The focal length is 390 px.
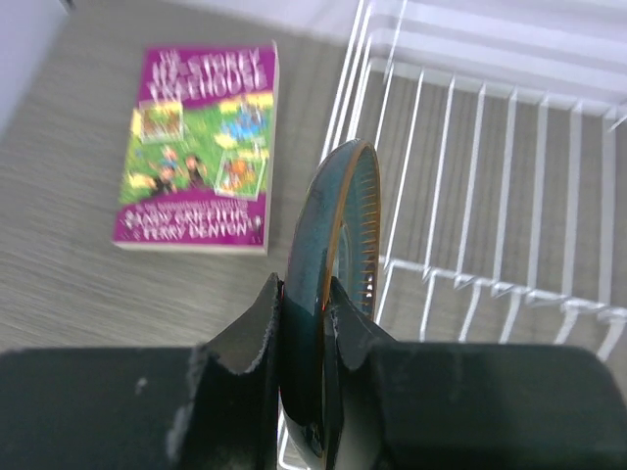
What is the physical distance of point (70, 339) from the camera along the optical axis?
323 mm

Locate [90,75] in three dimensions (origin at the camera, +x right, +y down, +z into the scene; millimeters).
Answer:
(-228, -164, 387)

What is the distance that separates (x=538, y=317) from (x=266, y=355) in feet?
1.087

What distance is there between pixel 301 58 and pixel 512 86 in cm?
21.5

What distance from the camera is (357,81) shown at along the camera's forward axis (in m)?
0.386

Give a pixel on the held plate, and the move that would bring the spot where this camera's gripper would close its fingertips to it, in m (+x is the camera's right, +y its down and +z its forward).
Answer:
(312, 264), offset (0.003, -0.011, -0.043)

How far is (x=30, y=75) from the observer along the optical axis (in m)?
0.387

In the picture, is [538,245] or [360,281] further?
[538,245]

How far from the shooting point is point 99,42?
39.7 cm

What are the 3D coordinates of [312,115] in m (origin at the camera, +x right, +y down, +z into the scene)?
(-0.002, -0.120, 0.377)

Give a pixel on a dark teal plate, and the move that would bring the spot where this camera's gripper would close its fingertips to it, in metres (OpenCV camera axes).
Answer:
(333, 225), offset (0.009, -0.022, -0.037)

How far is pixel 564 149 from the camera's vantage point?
37.0cm

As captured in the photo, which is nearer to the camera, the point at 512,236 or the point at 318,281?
the point at 318,281

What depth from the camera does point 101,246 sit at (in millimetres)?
343

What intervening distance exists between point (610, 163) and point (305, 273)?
1.307 feet

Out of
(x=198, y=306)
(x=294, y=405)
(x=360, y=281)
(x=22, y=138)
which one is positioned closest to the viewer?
(x=294, y=405)

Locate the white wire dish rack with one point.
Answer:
(460,279)

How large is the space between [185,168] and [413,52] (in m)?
0.249

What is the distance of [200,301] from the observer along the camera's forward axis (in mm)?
332

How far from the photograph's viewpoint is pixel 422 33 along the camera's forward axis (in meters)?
0.358
